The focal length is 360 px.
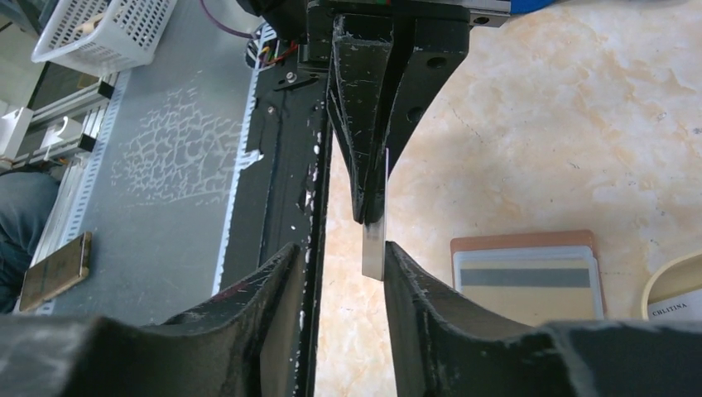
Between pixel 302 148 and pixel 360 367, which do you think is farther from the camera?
pixel 302 148

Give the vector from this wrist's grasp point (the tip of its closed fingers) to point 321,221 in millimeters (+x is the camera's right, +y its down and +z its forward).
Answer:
(-28, 1, 233)

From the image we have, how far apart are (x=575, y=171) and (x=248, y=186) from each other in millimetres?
344

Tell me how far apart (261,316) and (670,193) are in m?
0.300

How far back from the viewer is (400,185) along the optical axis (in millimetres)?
352

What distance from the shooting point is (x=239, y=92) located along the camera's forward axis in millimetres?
518

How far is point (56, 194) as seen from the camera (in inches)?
27.36

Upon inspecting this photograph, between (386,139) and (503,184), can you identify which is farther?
(503,184)

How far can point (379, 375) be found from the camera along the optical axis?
0.300 metres

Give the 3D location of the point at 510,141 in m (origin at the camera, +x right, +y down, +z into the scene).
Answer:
(0.141, -0.053, 0.315)

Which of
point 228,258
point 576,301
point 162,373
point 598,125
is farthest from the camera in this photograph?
point 228,258

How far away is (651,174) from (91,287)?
2.224ft

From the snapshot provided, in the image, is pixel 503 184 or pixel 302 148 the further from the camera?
pixel 302 148

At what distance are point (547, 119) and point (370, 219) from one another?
0.201 meters

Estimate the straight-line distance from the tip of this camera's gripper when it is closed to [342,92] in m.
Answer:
0.068

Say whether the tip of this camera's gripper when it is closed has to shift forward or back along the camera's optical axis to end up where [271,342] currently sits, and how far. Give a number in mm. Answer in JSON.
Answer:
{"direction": "back", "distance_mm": 63}

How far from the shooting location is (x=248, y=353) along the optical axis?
66 millimetres

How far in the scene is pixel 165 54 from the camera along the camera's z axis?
665 mm

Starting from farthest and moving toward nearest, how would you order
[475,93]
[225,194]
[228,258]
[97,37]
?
[97,37] → [225,194] → [228,258] → [475,93]

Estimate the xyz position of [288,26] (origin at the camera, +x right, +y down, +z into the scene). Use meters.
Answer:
(-0.082, -0.228, 0.466)

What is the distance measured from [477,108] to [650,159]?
0.141 metres

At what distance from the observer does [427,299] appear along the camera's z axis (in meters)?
0.087

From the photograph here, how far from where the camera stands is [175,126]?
1.855 ft

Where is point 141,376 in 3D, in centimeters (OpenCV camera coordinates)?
(-2.3, 1.9, 3.8)

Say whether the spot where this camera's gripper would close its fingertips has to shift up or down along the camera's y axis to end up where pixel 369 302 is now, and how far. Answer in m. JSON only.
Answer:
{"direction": "down", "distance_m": 0.072}

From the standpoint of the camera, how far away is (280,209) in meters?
0.411

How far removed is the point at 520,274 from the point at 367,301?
0.133 metres
